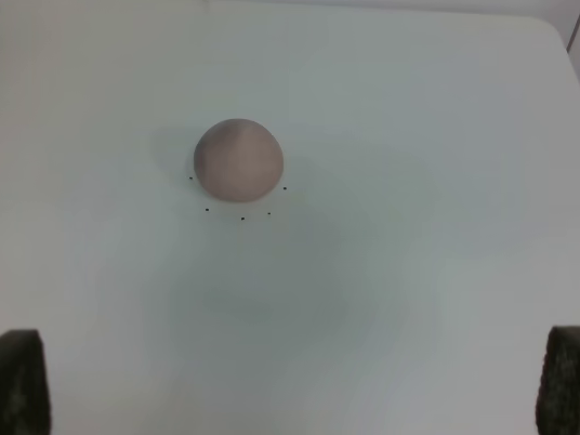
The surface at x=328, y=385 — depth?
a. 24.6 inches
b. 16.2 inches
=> b.
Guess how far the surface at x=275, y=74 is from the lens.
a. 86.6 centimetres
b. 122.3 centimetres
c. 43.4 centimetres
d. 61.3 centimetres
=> d.
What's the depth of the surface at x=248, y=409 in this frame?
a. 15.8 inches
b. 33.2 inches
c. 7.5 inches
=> a.
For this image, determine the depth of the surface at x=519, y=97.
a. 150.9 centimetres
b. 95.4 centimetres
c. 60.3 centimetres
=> c.
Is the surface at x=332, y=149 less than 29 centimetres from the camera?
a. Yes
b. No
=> b.
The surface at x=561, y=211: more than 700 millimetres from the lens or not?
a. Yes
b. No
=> b.
